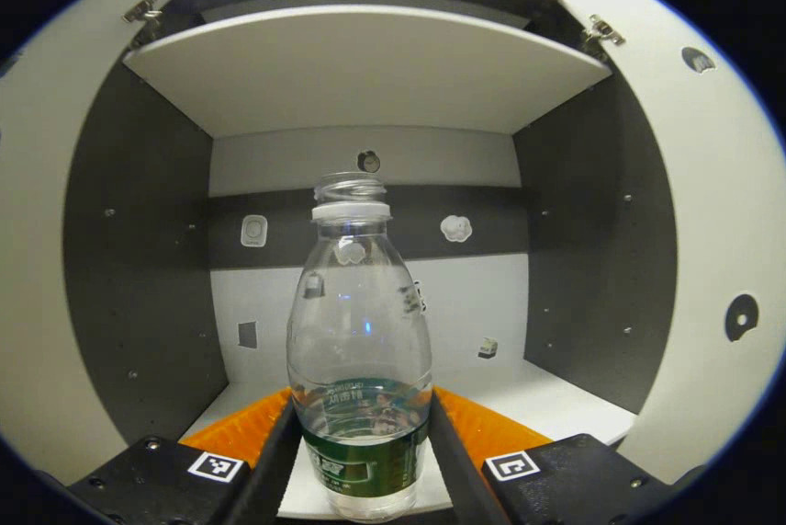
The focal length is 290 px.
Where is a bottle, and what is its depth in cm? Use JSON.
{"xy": [360, 358], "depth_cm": 10.1}
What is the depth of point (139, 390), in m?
0.181
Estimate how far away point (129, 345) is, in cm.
18.7
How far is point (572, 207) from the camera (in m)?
0.309
